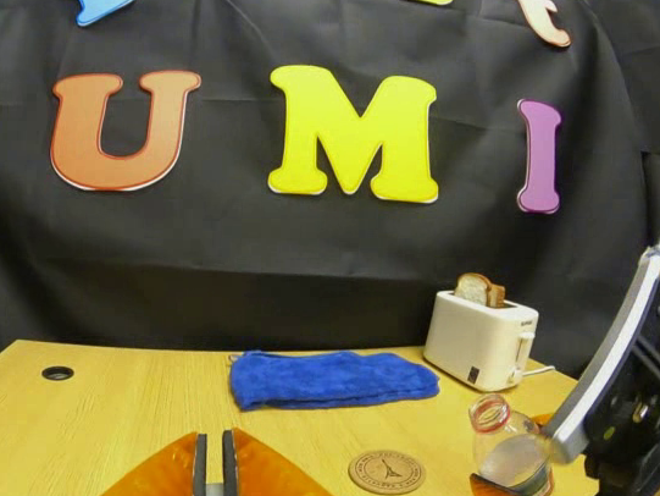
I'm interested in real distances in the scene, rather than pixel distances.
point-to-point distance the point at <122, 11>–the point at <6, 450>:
95.8 cm
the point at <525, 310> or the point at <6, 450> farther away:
the point at <525, 310>
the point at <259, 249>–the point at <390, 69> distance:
51.9 cm
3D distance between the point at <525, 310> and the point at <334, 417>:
39.1 cm
